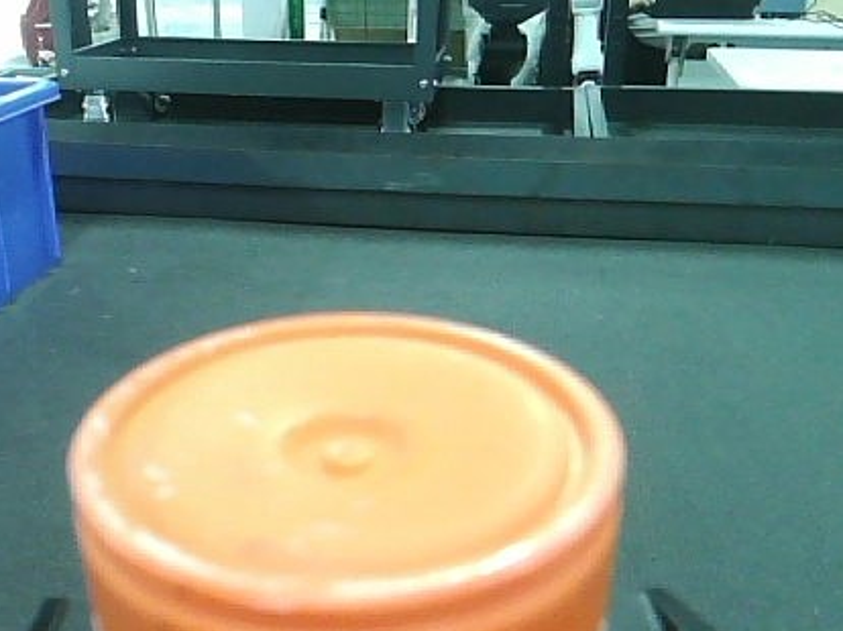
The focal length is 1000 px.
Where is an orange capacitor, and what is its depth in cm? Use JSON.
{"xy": [347, 544], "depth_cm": 7.2}
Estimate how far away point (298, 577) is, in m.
0.07
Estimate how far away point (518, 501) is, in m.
0.07
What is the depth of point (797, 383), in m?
0.73
